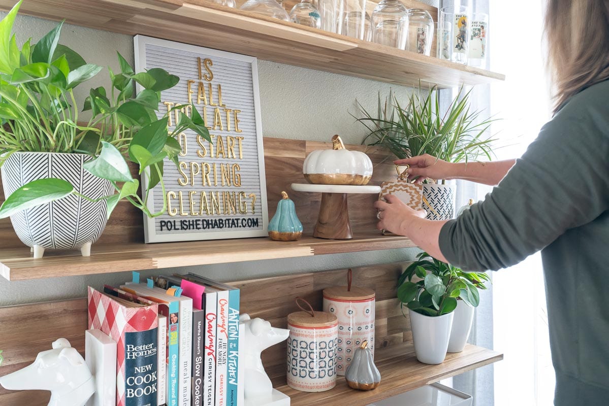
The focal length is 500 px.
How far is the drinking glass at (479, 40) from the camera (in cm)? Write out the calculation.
Opposite edges: (480, 12), (477, 67)
True size ≈ 15.0 cm
Size in pixels = √((480 - 477)² + (67 - 12)²) = 55 px
Depth = focal length · true size / size in pixels = 500 · 15.0 / 55 = 136.4 cm
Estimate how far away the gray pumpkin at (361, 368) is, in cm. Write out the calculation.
Opposite edges: (364, 340), (365, 391)
True size ≈ 11.7 cm
Size in pixels = √((365 - 364)² + (391 - 340)²) = 51 px
Depth = focal length · true size / size in pixels = 500 · 11.7 / 51 = 114.7 cm
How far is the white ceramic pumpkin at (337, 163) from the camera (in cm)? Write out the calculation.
Opposite edges: (303, 163), (372, 163)
True size ≈ 15.4 cm
Size in pixels = 372 - 303 = 69 px
Depth = focal length · true size / size in pixels = 500 · 15.4 / 69 = 111.6 cm
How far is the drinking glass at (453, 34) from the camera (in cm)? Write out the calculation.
Opposite edges: (455, 5), (455, 62)
True size ≈ 15.6 cm
Size in pixels = 62 - 5 = 57 px
Depth = focal length · true size / size in pixels = 500 · 15.6 / 57 = 136.8 cm
